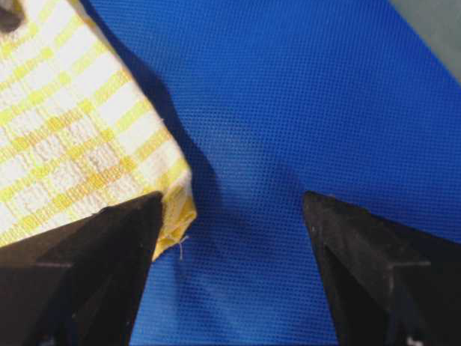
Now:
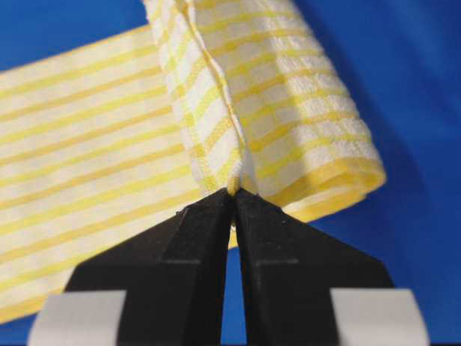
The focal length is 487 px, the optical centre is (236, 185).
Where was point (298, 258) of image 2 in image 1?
on the gripper
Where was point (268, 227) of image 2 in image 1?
on the gripper
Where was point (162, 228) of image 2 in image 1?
on the gripper
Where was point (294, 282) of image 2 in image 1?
on the gripper
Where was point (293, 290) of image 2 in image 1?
on the gripper
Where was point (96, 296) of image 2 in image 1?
out of view
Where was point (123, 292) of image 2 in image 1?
out of view
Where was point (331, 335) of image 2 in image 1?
on the gripper
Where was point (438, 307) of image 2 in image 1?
out of view
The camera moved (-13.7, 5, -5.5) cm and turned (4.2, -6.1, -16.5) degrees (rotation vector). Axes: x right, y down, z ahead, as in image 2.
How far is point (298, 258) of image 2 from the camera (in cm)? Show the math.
Match in image 1: it moves with the camera, so can't triangulate
Depth by eye ~ 8.8 cm
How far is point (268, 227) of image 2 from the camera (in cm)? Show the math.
Match in image 1: it moves with the camera, so can't triangulate
Depth by eye ~ 10.9 cm
